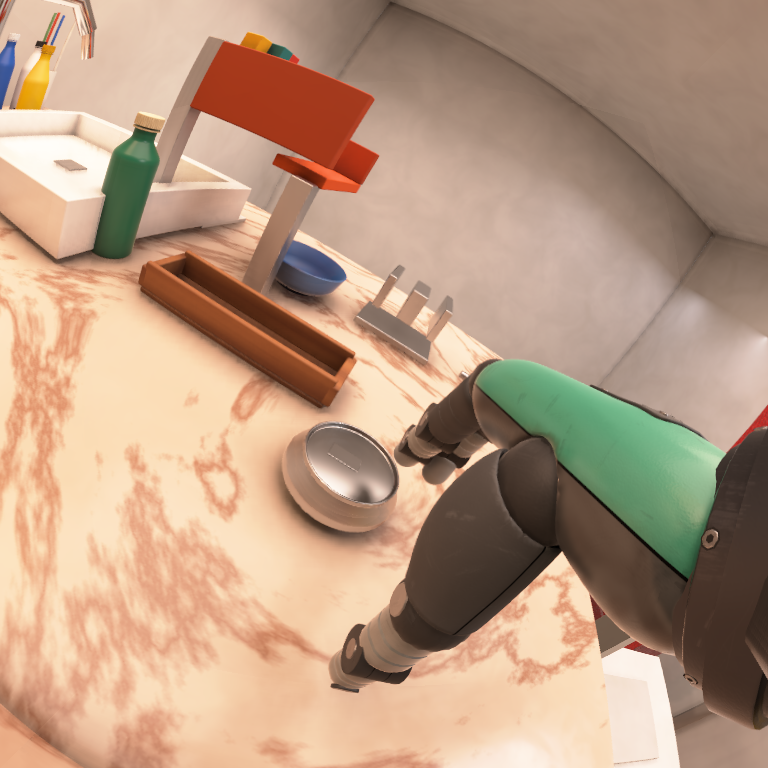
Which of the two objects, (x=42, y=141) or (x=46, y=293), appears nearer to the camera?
(x=46, y=293)

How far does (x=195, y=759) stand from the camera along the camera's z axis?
0.10 meters

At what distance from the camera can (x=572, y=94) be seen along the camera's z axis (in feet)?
7.53

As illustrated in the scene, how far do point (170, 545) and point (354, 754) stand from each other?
150mm

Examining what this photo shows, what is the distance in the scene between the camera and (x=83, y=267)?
297mm

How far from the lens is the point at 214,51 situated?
0.30 m

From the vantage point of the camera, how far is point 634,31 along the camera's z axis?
1078 mm

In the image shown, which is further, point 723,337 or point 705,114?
point 723,337

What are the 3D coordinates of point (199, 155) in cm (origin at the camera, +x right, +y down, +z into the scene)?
(-114.3, -141.5, 190.4)

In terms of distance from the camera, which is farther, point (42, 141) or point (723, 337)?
point (723, 337)

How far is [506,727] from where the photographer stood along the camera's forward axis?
6.83 inches

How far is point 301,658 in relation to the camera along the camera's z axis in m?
0.17

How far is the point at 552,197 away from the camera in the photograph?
282.6 centimetres

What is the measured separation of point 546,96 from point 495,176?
911 mm

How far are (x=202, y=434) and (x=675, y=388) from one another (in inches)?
127.25

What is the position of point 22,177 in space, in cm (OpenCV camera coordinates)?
(-38.3, -21.9, 23.5)

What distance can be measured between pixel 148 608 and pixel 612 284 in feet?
12.43

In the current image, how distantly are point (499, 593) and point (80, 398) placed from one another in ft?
0.88

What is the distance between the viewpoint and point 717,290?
2.31 metres

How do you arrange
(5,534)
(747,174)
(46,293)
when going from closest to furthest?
(5,534), (46,293), (747,174)

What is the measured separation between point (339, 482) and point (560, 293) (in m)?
3.48

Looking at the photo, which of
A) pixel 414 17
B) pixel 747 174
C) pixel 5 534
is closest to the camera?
pixel 5 534

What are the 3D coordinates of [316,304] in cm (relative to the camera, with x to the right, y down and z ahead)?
(-9.3, -10.9, 51.7)
